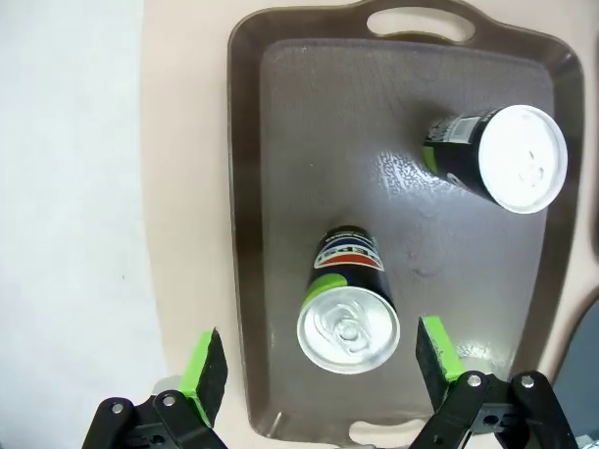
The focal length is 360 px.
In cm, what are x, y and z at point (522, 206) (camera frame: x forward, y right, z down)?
(14.8, 10.7, -0.9)

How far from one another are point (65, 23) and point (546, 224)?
1.630 feet

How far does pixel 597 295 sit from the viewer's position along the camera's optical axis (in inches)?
10.80

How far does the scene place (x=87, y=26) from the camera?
258 millimetres

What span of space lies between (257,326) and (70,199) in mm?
225

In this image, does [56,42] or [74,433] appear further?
[74,433]

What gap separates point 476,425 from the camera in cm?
8.4

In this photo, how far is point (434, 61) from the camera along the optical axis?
241 millimetres

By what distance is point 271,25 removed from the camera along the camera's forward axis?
23.7cm

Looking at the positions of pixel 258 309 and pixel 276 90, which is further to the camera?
pixel 258 309

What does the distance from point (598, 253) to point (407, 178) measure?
8.79 inches

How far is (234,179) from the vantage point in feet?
0.846

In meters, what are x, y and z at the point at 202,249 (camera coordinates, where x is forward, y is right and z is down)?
(0.300, -0.084, 0.022)

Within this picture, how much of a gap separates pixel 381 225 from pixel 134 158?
0.218 meters

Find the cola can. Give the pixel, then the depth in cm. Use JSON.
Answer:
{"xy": [349, 326], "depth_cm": 17.5}

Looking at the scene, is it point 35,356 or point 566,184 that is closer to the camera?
point 566,184

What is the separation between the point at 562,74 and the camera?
221 millimetres

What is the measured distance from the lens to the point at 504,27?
20.9 centimetres

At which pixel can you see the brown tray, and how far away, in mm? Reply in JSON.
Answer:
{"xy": [284, 181], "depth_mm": 277}
